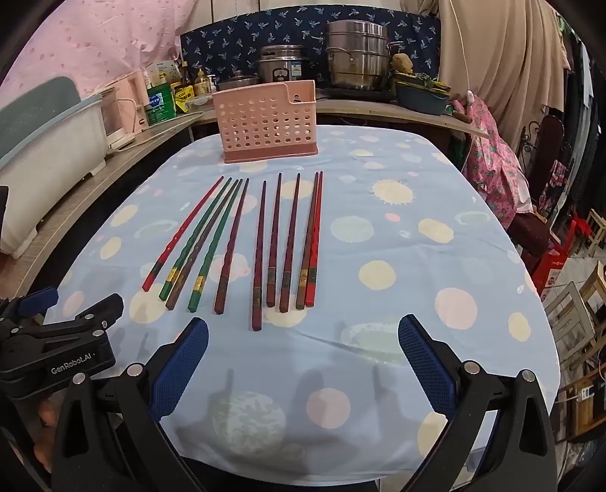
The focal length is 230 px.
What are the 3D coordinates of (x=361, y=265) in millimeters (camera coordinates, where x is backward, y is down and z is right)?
(-224, 10, 56)

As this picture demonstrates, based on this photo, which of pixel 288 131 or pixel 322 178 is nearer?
pixel 322 178

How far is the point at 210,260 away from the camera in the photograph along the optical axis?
0.236 m

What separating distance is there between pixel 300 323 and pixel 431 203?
24.7 cm

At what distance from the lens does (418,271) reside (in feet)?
0.696

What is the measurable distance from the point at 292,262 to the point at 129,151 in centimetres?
55.4

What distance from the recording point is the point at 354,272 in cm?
21.8

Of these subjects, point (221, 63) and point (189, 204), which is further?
point (221, 63)

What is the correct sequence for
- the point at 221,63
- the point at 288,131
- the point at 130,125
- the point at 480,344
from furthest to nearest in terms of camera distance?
1. the point at 221,63
2. the point at 130,125
3. the point at 288,131
4. the point at 480,344

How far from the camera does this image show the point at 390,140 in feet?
1.576

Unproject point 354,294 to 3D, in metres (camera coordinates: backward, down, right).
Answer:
(-0.201, 0.035, 0.044)

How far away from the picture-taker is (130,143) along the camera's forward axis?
507mm

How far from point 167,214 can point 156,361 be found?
0.996 ft

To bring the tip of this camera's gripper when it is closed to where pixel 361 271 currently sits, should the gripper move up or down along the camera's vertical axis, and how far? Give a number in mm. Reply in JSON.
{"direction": "up", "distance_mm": 21}

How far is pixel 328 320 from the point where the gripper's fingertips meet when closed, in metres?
0.061

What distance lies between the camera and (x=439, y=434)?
107 millimetres

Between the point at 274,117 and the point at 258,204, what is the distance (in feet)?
0.604

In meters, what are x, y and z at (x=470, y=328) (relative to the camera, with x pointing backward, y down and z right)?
(-0.163, 0.066, 0.148)

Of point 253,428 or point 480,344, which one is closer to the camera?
point 253,428

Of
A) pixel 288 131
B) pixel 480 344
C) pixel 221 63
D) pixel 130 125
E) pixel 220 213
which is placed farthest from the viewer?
pixel 221 63

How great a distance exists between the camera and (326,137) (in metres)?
0.496

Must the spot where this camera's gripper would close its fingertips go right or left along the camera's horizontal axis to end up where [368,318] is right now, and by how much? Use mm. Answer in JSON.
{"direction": "right", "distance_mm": 51}

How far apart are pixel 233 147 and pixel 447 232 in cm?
38.9

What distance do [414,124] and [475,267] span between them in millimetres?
753

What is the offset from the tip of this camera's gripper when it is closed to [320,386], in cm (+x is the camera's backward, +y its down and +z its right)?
(-1.7, 5.7, 1.0)

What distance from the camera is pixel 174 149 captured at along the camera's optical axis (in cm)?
61.6

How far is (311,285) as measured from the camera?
0.205 metres
